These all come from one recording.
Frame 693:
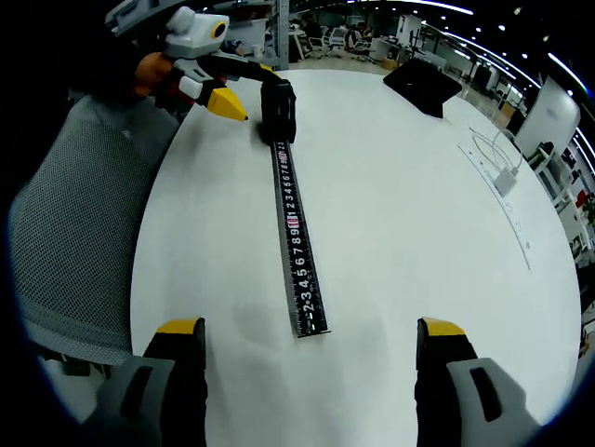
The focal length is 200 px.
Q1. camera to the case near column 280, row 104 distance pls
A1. ~21.5cm

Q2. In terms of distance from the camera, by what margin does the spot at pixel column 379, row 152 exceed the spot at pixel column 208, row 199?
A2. ~5.2cm

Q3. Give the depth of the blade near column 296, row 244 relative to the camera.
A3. ~17.3cm

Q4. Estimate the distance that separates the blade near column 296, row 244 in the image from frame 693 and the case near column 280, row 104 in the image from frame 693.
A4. ~18.0cm

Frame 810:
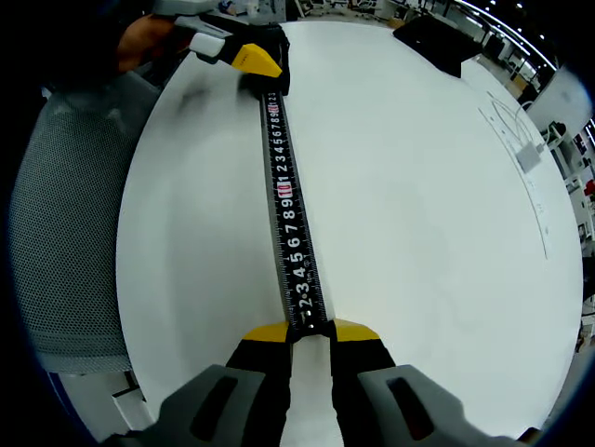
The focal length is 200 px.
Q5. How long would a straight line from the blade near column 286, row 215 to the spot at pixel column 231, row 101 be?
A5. ~17.8cm

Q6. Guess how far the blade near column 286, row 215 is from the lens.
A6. ~13.2cm

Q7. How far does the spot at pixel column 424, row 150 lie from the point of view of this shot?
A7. ~17.0cm

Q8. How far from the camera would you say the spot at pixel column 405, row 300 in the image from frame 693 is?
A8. ~16.1cm

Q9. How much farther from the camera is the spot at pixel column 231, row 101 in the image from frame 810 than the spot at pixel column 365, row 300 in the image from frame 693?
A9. 3.2cm

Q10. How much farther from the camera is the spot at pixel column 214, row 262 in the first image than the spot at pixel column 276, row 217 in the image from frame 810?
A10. 4.3cm

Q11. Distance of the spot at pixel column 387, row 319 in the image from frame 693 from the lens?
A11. ~15.2cm

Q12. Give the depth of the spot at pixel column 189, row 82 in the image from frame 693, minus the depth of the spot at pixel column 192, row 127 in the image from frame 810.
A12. -6.0cm

